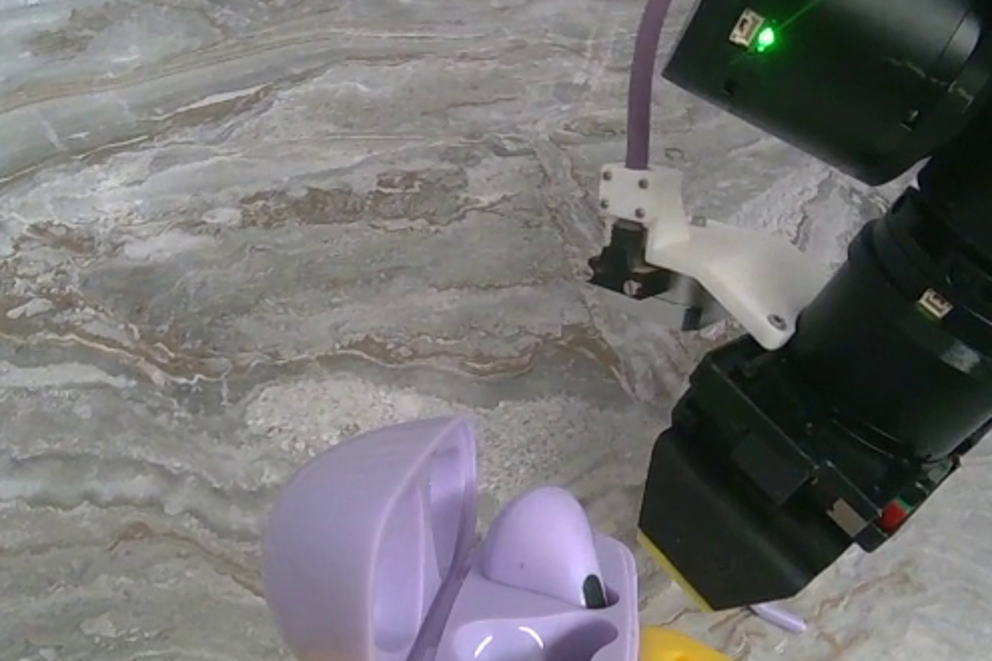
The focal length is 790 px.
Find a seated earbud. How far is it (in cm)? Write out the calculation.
Position in the image: (542, 543)
Edge pixels: (492, 525), (596, 555)
Apparent span = √((596 - 492)² + (555 - 525)²) = 108 px
Physical span ≈ 1.2 cm
Distance = focal length · physical span / apparent span = 790 · 1.2 / 108 = 8.8 cm
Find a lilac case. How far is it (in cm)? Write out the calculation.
Position in the image: (389, 597)
Edge pixels: (287, 643), (638, 643)
Apparent span = 638 - 287 = 351 px
Physical span ≈ 3.4 cm
Distance = focal length · physical span / apparent span = 790 · 3.4 / 351 = 7.7 cm
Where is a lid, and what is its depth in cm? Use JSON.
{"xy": [371, 527], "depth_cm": 6.8}
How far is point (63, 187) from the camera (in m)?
0.364
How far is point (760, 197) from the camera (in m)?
0.472
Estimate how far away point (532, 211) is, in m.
0.421
